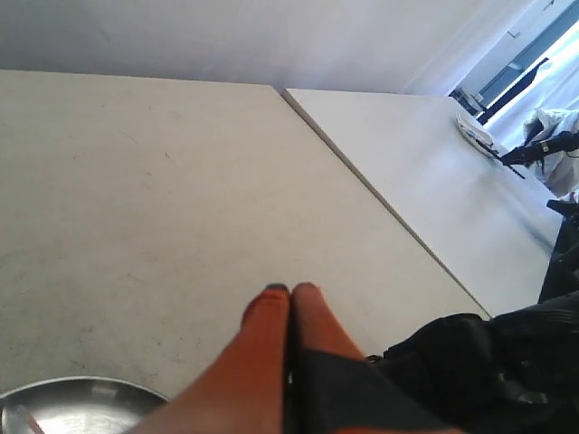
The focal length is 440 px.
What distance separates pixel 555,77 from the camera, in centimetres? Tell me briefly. The camera's distance to pixel 555,77 comes out to 325cm.
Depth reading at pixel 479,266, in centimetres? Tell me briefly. The estimated depth of pixel 479,266 from the camera is 101cm.
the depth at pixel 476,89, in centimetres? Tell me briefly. Pixel 476,89 sits 454cm from the camera.
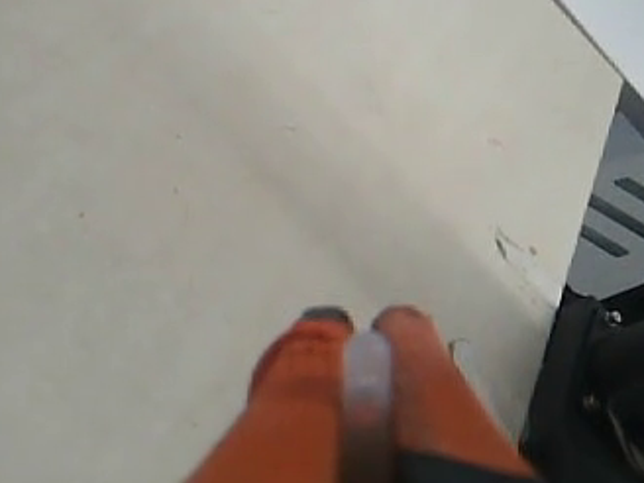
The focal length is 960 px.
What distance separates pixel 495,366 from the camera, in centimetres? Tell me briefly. The camera's distance to pixel 495,366 comes out to 53cm.
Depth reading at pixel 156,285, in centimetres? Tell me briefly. The estimated depth of pixel 156,285 from the camera is 40cm.
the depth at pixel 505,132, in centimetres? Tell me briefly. Pixel 505,132 sits 65cm from the camera.
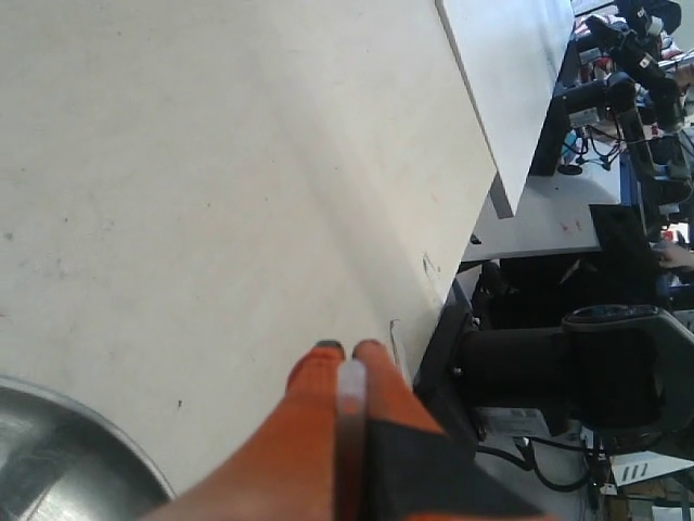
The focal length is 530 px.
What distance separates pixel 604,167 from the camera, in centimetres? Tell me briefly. The camera's distance to pixel 604,167 comes out to 167cm.
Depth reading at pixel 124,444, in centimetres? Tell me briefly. The estimated depth of pixel 124,444 from the camera is 22cm.
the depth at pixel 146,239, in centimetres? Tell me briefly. Pixel 146,239 sits 27cm from the camera.
